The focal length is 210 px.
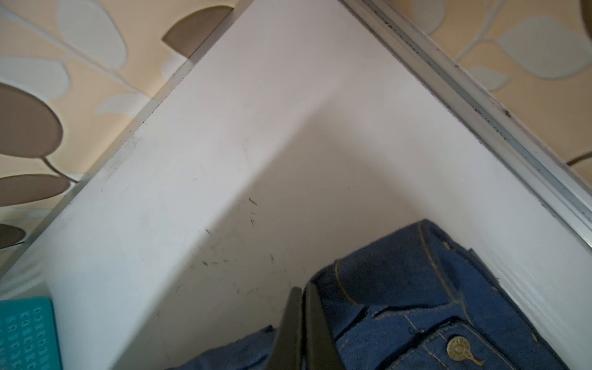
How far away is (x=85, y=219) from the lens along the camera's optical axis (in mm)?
318

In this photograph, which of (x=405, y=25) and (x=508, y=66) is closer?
(x=508, y=66)

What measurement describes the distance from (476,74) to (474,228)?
0.17 m

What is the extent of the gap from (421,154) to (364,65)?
0.366 ft

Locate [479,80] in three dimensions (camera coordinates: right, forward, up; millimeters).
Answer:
(211, 247, 112)

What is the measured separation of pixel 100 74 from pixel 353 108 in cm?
31.7

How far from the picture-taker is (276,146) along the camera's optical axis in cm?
25.2

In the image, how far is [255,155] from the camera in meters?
0.26

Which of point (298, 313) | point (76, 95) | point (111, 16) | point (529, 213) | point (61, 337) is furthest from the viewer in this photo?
point (61, 337)

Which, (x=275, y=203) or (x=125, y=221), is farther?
(x=125, y=221)

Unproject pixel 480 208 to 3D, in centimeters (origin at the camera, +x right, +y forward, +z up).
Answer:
(17.0, 19.8, -2.5)

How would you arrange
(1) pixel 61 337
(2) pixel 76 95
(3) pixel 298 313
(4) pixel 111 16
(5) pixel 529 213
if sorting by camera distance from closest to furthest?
(3) pixel 298 313, (5) pixel 529 213, (4) pixel 111 16, (2) pixel 76 95, (1) pixel 61 337

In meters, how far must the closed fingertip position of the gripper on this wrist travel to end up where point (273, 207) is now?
0.16

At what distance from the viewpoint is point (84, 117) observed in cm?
28.6

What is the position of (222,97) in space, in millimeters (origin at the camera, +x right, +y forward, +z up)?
(-106, 277, 103)

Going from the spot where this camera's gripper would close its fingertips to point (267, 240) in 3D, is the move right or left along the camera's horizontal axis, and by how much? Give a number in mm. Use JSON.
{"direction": "left", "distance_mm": 40}

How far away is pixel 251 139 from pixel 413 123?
0.19m

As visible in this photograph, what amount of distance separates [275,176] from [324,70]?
0.13m

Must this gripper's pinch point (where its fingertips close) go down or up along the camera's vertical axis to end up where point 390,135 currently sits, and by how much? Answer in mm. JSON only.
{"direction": "up", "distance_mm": 96}

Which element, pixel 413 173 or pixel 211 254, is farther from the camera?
pixel 211 254

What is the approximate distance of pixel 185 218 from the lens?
275mm

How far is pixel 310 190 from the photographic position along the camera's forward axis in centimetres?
23.8

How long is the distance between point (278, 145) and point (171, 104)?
176mm

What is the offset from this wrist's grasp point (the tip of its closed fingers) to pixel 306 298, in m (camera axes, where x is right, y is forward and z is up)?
(0.003, -0.011, 0.006)

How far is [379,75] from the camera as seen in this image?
9.05 inches

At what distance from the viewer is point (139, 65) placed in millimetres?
280

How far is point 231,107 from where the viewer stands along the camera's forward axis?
272 mm
